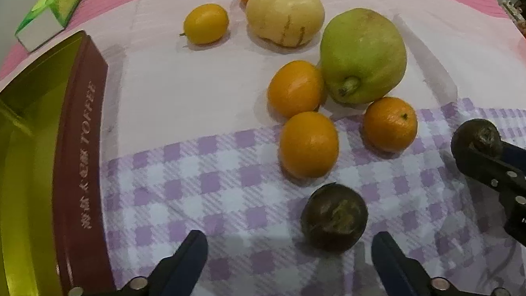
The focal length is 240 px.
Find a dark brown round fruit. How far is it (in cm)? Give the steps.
Location: (335, 214)
Edge pixels: (319, 248), (349, 188)
Apparent size = √((349 - 319)² + (248 - 188)²) = 67 px
Physical size ≈ 3.6 cm
Distance = focal length · physical size / apparent size = 240 · 3.6 / 67 = 12.9 cm
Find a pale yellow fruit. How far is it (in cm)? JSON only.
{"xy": [284, 13], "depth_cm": 15.3}
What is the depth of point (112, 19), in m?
0.20
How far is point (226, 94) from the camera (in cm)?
16.6
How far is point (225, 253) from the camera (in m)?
0.13
